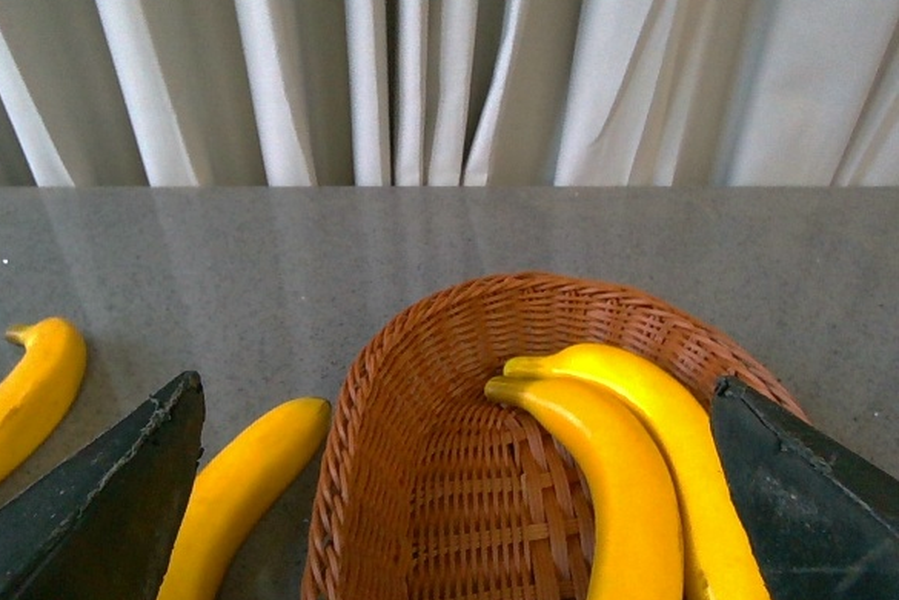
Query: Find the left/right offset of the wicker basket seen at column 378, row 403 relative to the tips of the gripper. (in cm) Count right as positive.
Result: -2.4
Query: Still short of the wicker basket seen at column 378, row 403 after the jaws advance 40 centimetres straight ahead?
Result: No.
